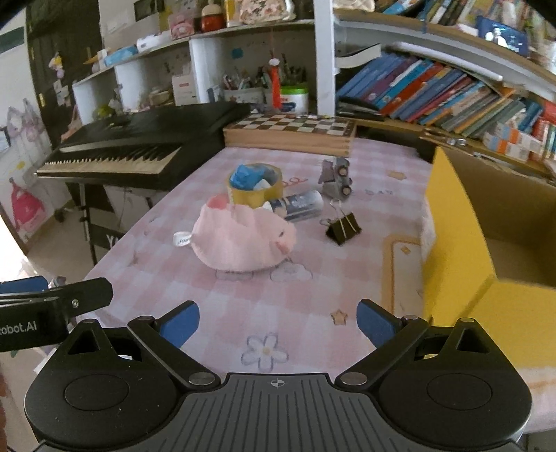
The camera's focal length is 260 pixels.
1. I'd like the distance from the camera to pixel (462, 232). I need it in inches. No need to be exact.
7 inches.
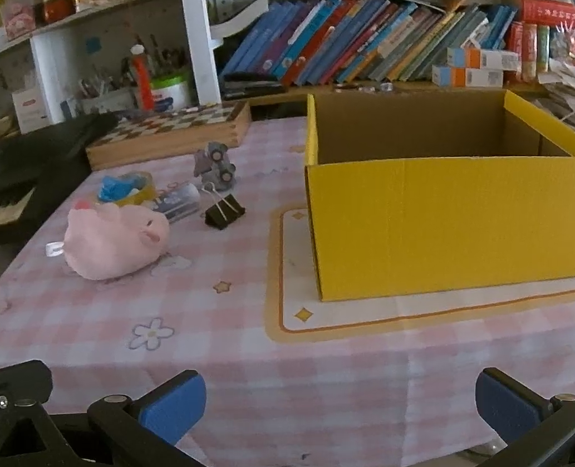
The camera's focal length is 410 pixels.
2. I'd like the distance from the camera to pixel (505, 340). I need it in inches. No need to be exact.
10 inches.
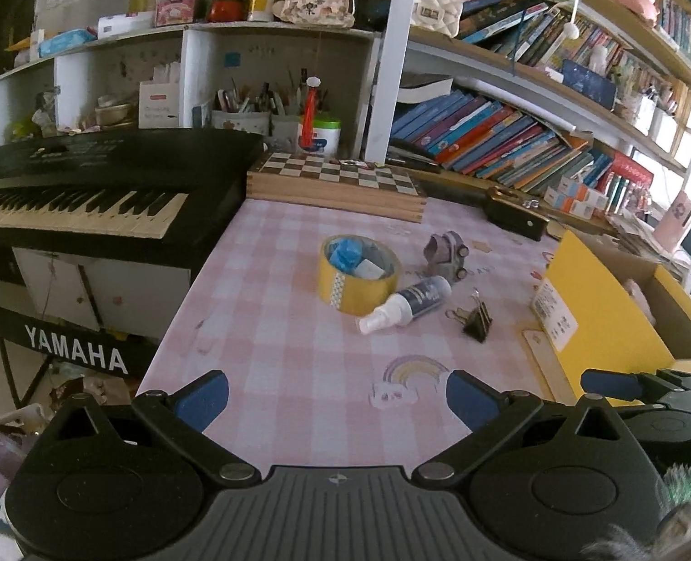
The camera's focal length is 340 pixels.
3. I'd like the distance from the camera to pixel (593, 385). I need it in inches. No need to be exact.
7 inches.
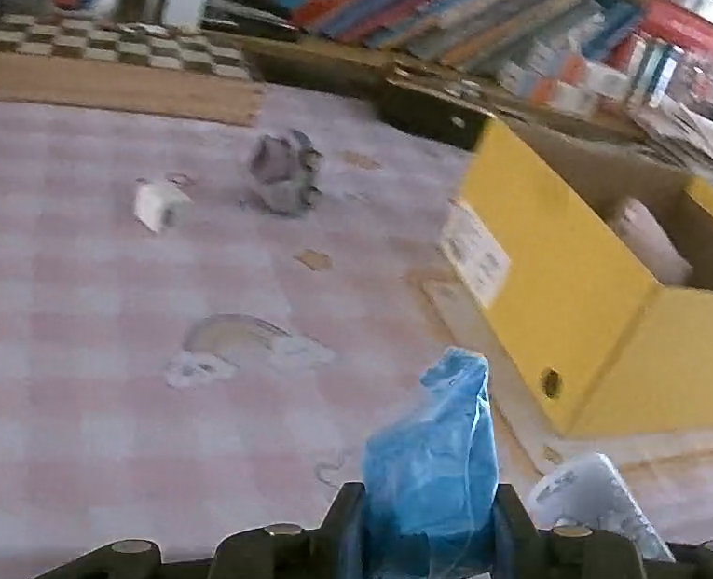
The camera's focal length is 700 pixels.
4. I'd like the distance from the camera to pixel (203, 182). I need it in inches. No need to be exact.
21 inches.
